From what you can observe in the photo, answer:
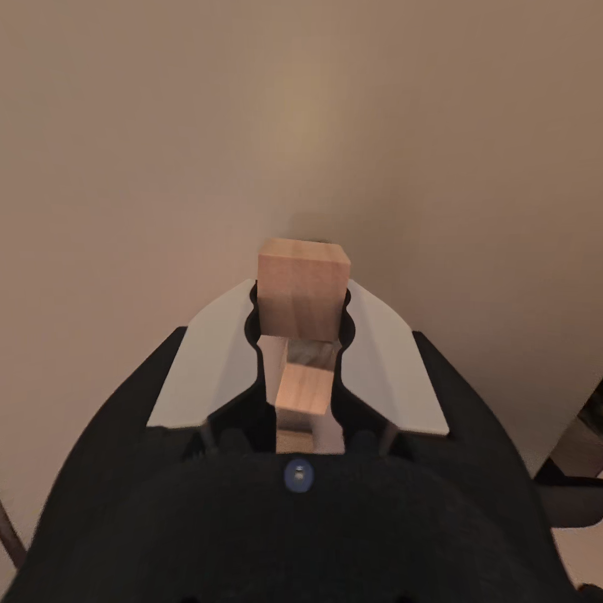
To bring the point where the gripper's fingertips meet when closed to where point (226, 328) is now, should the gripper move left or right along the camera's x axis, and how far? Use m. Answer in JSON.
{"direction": "left", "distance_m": 0.026}

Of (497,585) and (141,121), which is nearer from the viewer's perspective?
(497,585)

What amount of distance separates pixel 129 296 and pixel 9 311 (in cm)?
9.7

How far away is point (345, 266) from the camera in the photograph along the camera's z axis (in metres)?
0.10

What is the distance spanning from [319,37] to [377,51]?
3.3 cm

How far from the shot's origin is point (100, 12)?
13.4cm

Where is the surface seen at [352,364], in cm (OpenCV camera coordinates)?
(1.6, 1.9, 7.8)

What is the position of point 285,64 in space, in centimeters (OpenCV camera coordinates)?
(-0.9, -13.4, 14.3)

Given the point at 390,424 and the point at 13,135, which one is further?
the point at 13,135

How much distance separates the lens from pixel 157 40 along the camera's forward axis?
13.8 cm

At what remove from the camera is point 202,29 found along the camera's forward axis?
137 mm

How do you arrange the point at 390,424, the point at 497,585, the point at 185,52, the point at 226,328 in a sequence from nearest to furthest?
the point at 497,585 → the point at 390,424 → the point at 226,328 → the point at 185,52

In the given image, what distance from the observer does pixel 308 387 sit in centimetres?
17.9

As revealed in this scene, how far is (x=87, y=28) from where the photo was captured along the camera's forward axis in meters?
0.14

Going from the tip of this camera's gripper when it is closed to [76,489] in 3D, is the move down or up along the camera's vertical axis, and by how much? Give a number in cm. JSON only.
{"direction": "down", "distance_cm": 4.7}

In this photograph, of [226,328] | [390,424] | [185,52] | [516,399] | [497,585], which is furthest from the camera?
[516,399]

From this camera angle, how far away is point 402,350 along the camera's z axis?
0.08 m

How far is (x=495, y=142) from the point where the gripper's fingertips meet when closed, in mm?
151

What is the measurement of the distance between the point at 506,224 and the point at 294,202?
147 millimetres

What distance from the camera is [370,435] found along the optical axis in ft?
0.20

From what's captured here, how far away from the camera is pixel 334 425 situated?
244mm

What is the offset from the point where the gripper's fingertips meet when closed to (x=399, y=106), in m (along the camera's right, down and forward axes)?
(0.059, -0.106, 0.007)

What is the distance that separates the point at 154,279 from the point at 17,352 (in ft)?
0.47

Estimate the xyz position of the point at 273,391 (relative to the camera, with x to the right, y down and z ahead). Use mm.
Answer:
(-25, 82, 229)

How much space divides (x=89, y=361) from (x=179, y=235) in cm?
14.2

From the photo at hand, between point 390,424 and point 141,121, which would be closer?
point 390,424

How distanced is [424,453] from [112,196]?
0.707 feet
